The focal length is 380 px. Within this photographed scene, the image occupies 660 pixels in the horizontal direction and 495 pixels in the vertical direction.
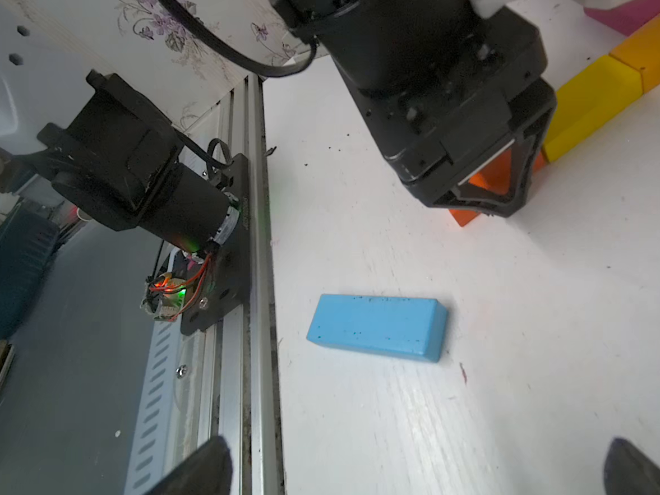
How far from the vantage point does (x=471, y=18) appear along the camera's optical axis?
13.0 cm

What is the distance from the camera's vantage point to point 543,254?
17.5 centimetres

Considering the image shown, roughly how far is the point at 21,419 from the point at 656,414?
59.4 centimetres

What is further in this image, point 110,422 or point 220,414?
point 110,422

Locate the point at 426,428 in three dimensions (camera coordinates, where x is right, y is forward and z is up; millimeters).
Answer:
(48, 177, -82)

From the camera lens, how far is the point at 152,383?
0.35m

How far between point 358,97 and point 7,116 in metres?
0.24

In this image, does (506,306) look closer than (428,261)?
Yes

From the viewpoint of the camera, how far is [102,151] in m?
0.30

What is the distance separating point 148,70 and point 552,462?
2.162 feet

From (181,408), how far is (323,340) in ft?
0.46

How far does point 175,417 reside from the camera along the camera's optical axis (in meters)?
0.31

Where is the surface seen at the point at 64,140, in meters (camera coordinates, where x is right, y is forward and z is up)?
(-0.165, 0.283, 0.064)

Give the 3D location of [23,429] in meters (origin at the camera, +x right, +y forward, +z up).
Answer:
(-0.310, 0.473, -0.178)

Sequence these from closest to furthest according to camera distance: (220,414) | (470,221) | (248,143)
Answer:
(470,221) < (220,414) < (248,143)

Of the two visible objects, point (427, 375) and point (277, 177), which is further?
point (277, 177)

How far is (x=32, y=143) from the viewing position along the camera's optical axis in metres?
0.29

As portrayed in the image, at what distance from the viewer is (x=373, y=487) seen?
18.2 cm

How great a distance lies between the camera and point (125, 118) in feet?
1.02

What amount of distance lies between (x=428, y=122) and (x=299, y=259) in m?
0.19

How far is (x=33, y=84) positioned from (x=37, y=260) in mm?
537

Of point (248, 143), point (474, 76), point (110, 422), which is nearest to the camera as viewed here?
point (474, 76)

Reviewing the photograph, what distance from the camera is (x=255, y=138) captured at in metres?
0.48
